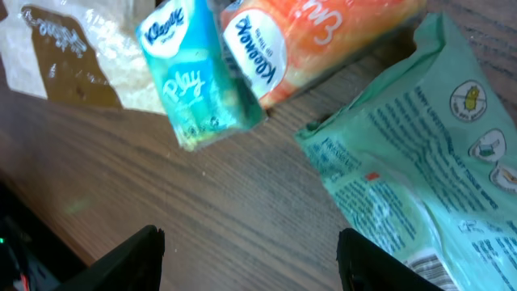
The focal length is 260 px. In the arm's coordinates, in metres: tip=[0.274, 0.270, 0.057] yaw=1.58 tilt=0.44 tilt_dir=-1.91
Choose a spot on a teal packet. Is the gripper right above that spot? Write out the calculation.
Teal packet: at (412, 153)
Spot straight below the gripper: (301, 176)
Offset right in the image ≈ 0.048 m
Offset up in the image ≈ 0.031 m
Image right, in the arm's axes = (cos(yaw), sin(yaw)) = (cos(1.58), sin(1.58)) = (-0.009, 1.000)
Image up, in the arm's axes = (-sin(yaw), cos(yaw)) = (-1.000, -0.009)
Move = offset right * image right + offset up * image up = 0.048 * (-0.009, 1.000) + 0.031 * (-1.000, -0.009) = (-0.031, 0.048) m
New position = tip + move = (0.274, 0.270) + (-0.031, 0.048) = (0.243, 0.318) m
Distance to move = sqrt((-0.031)^2 + 0.048^2) = 0.057 m
Lined up (within 0.02 m)? 0.057 >= 0.02, so no
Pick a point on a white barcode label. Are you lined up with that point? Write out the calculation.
White barcode label: at (426, 265)
Spot straight below the gripper: (301, 176)
Offset right in the image ≈ 0.063 m
Offset up in the image ≈ -0.023 m
Image right, in the arm's axes = (cos(yaw), sin(yaw)) = (cos(1.58), sin(1.58)) = (-0.009, 1.000)
Image up, in the arm's axes = (-sin(yaw), cos(yaw)) = (-1.000, -0.009)
Move = offset right * image right + offset up * image up = 0.063 * (-0.009, 1.000) + (-0.023) * (-1.000, -0.009) = (0.022, 0.063) m
New position = tip + move = (0.274, 0.270) + (0.022, 0.063) = (0.296, 0.333) m
Distance to move = sqrt(0.022^2 + 0.063^2) = 0.067 m
Lined up (within 0.02 m)? 0.067 >= 0.02, so no
